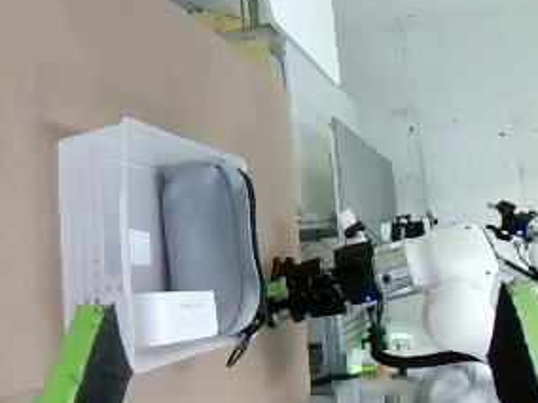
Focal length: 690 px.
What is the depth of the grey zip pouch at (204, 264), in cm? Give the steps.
True span ≈ 10.1 cm
Edge pixels: (169, 269), (259, 258)
Span in the image = √((259 − 169)² + (269 − 258)²) = 91 px
Depth = focal length × true span ÷ span in the image = 690 × 10.1 ÷ 91 = 76.6 cm
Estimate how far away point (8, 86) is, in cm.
54.1
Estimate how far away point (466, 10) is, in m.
3.57
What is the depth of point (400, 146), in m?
3.54
